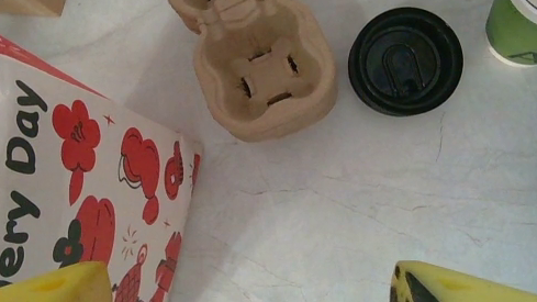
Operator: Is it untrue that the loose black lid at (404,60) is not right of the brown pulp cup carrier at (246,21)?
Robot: Yes.
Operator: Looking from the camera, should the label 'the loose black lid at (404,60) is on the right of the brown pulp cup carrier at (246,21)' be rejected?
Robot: No.
